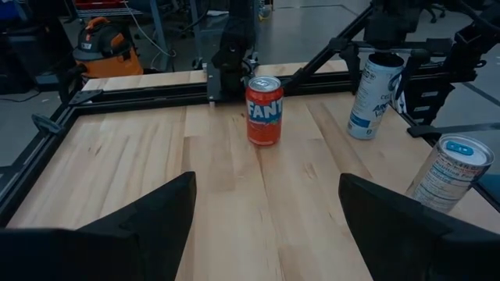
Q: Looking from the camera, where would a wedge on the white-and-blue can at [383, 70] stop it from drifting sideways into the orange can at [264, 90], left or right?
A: left
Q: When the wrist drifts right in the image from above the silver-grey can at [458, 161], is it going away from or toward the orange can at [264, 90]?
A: away from
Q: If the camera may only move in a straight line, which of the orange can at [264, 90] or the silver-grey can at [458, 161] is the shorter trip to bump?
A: the silver-grey can
